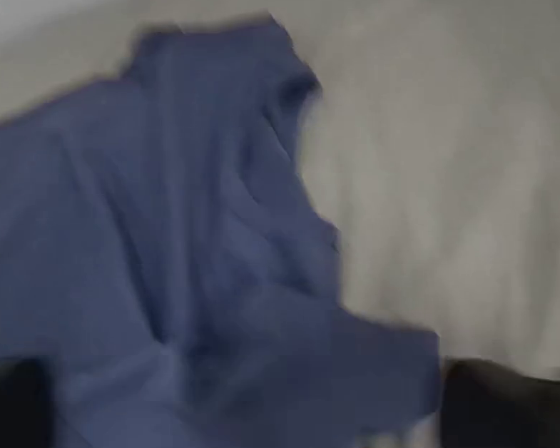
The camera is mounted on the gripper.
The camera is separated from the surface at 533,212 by nine inches.
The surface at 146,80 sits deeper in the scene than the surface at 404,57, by three inches.
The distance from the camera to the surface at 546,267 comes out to eight inches.
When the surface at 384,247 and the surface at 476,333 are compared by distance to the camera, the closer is the surface at 476,333.
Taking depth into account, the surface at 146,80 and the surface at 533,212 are sixteen inches apart.
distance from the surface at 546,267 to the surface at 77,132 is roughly eighteen inches
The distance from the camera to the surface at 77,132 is sixteen inches.
